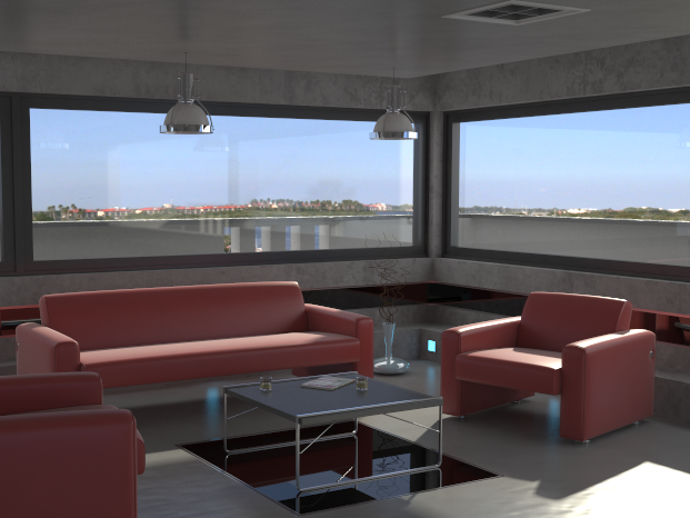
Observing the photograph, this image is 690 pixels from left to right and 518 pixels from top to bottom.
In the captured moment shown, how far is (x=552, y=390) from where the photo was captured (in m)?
6.56

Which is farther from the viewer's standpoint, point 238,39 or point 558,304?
point 558,304

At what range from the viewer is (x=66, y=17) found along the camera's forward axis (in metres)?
5.44

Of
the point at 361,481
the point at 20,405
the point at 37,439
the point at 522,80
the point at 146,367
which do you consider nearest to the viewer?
the point at 37,439

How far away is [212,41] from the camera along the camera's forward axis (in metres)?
6.41

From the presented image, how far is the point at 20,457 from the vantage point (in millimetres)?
4253

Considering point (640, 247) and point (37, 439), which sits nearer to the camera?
point (37, 439)

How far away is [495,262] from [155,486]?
4.93m

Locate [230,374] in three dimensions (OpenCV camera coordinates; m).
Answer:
(-0.83, 0.84, 7.13)

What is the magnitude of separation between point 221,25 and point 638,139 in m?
3.98

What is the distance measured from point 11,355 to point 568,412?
442 centimetres

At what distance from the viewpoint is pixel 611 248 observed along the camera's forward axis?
8.47m

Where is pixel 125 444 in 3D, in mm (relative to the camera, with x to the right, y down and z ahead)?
(-1003, 844, 4435)

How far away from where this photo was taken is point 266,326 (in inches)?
322

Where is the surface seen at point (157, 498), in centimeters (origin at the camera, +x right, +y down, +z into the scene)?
(-103, 131, 534)

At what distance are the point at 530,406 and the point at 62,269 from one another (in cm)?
399

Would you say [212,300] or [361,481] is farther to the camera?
[212,300]

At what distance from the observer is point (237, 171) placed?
910 cm

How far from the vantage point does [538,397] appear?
8.05 meters

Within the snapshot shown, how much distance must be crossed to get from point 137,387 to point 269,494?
306 cm

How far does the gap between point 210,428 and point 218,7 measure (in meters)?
3.06

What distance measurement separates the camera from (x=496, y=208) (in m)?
9.67

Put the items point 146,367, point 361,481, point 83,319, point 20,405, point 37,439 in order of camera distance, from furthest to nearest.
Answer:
1. point 83,319
2. point 146,367
3. point 361,481
4. point 20,405
5. point 37,439
